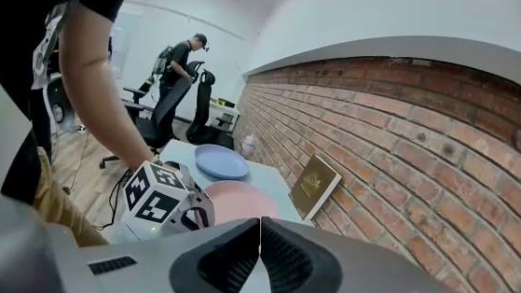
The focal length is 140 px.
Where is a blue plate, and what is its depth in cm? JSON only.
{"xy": [216, 160], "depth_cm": 65.0}
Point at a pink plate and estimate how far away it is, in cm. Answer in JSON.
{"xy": [235, 200], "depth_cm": 47.4}
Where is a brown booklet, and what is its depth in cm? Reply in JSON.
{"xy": [318, 180], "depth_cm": 51.2}
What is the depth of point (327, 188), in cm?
46.3
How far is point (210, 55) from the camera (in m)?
2.698
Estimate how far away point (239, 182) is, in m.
0.498
